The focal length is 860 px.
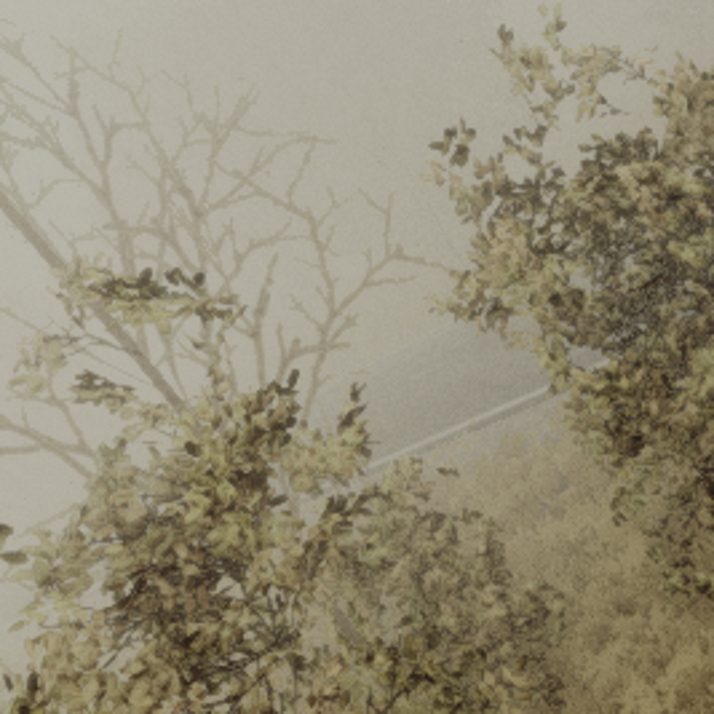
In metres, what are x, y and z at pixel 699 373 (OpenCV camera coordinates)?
(2.67, 0.12, 6.34)

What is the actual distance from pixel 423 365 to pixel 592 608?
1259 cm

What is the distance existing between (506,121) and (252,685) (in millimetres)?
33356

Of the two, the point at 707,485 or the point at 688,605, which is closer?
the point at 707,485

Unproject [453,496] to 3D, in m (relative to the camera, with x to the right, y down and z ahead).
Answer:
(1.65, 2.20, 13.92)

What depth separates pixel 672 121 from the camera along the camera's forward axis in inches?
249

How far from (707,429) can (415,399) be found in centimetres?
1322

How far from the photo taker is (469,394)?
58.1 ft

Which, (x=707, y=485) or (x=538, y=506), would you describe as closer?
(x=707, y=485)

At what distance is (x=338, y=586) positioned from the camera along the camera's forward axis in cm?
791

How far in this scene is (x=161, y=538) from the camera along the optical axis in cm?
523

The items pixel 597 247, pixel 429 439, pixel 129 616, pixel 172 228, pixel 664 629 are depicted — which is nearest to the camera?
pixel 129 616

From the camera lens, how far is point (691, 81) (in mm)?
6262

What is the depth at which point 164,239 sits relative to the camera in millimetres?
9598

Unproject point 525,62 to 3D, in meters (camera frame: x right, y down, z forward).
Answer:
(1.15, -1.99, 5.52)

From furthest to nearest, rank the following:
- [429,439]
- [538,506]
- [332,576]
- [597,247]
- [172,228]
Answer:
[429,439] > [538,506] > [172,228] > [597,247] > [332,576]

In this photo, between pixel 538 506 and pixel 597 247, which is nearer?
pixel 597 247

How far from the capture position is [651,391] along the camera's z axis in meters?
6.64

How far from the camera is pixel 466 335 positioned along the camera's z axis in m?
21.5

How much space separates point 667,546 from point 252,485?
19.3 feet

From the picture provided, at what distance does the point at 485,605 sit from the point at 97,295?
18.7 feet

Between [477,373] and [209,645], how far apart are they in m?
14.1
